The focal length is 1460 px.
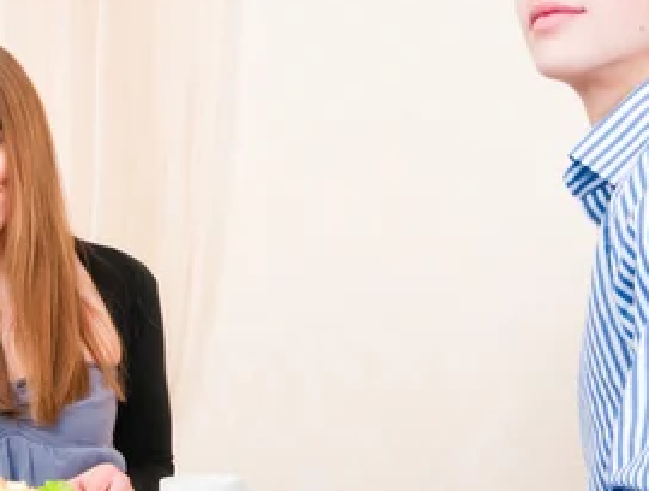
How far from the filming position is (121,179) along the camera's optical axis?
3.55 m

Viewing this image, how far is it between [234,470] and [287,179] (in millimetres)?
713

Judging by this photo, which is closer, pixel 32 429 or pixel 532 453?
pixel 32 429

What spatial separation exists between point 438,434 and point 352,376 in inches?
9.9

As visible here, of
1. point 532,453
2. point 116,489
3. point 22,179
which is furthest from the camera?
point 532,453

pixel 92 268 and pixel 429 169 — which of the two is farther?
pixel 429 169

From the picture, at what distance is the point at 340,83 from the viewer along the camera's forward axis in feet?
11.3

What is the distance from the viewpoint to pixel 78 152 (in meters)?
3.56

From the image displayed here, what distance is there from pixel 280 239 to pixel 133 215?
1.19 feet

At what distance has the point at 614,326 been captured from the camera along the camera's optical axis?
1.25m

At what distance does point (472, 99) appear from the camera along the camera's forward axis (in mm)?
3240

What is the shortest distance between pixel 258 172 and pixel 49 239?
112cm

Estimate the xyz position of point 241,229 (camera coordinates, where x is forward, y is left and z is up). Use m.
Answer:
(3.55, 0.20, 0.04)

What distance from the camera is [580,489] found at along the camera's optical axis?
3037 millimetres

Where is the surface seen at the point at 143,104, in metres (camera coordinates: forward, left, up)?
(3.57, 0.44, 0.34)

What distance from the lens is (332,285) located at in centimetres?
345

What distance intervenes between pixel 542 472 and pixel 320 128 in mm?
956

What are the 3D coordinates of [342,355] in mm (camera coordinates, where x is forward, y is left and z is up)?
(3436, -42, -257)

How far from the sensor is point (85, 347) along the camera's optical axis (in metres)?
2.45

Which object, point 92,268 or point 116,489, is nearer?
point 116,489

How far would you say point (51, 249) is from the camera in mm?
2461

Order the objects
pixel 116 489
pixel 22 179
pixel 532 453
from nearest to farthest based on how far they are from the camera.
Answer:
pixel 116 489
pixel 22 179
pixel 532 453

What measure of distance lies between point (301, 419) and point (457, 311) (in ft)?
1.59
